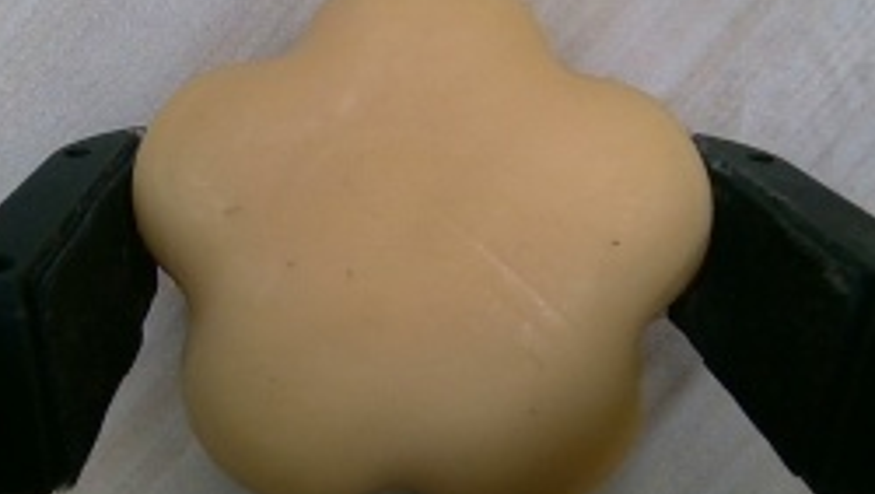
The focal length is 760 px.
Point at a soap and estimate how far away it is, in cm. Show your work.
Location: (425, 201)
Edge pixels: (145, 147), (637, 328)
Apparent span = √((637 − 145)² + (328 − 147)²) = 524 px
Actual span ≈ 5.0 cm
Depth = focal length × actual span / apparent span = 760 × 5.0 / 524 = 7.3 cm
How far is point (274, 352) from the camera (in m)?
0.076
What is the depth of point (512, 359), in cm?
6.7
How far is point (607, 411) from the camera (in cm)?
6.9
